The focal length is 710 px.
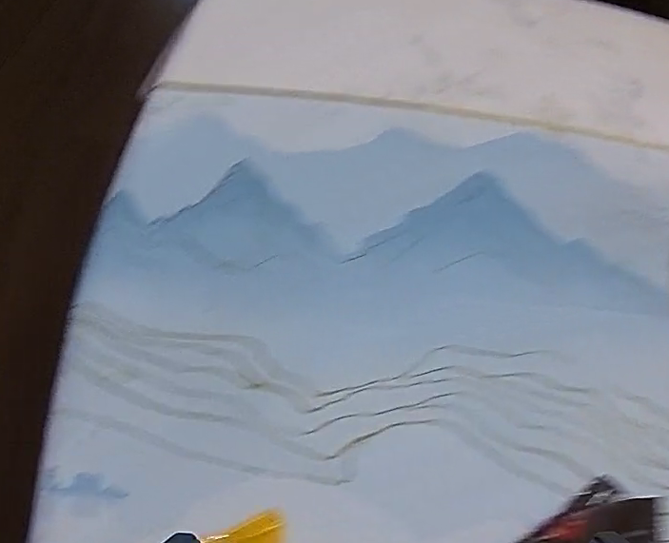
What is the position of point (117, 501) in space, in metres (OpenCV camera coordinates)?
(-0.087, 0.088, 0.263)

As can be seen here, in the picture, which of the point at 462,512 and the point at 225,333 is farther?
the point at 225,333

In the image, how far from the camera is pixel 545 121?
17.56 inches

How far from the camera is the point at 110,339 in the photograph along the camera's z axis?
0.308 m

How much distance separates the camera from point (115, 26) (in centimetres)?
170.2

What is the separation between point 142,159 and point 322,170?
0.098 m

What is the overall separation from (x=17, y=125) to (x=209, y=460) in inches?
54.99

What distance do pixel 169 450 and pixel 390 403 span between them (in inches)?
3.82

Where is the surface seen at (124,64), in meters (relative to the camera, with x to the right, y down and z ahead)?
(-0.502, -0.503, 1.607)

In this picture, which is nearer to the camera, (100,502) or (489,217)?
(100,502)

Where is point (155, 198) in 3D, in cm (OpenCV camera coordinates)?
(-9.2, -3.9, 36.1)

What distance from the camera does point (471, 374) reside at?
321 millimetres

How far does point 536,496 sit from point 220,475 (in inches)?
5.29

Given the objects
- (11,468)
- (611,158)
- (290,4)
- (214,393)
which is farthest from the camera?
(11,468)

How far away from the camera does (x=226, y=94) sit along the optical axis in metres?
0.418

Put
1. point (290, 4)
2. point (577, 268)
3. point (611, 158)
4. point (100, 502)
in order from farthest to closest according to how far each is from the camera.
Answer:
point (290, 4), point (611, 158), point (577, 268), point (100, 502)

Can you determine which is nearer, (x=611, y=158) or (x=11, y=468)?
(x=611, y=158)

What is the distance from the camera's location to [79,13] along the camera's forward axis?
1720mm

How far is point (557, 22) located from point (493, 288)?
29.3cm

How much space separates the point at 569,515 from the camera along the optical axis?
267 millimetres

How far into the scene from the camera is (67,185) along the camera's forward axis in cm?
135.4

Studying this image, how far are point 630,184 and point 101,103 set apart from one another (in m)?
1.341

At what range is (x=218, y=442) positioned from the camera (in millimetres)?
285
